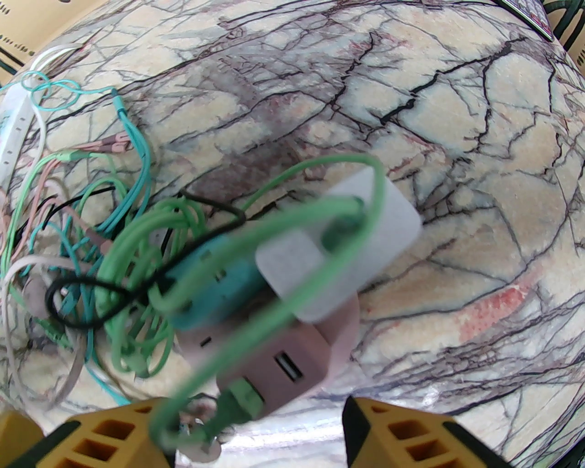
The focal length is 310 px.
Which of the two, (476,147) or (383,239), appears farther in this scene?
(476,147)

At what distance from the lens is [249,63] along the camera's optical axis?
0.699 ft

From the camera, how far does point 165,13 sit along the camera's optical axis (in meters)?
0.249

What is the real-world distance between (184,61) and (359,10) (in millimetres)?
164

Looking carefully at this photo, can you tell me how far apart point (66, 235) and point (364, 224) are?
0.223 metres

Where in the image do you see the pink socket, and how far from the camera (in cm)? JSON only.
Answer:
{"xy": [273, 361], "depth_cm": 10.2}

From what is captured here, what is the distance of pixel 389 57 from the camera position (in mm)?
192

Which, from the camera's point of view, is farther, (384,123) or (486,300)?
(384,123)

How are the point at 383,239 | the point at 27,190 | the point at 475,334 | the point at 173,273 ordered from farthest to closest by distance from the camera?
the point at 27,190, the point at 475,334, the point at 173,273, the point at 383,239

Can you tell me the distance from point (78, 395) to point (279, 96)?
0.962 ft

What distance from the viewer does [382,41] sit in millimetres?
195

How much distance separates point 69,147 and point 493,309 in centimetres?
37.3

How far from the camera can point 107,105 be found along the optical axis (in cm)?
23.7

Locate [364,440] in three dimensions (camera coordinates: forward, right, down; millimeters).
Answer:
(63, 26, 53)

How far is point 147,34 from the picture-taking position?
0.807 ft

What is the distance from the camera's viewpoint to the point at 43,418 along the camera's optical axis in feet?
0.673

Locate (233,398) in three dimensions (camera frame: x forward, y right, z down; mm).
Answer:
(96, -11, 56)

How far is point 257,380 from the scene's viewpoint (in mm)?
102
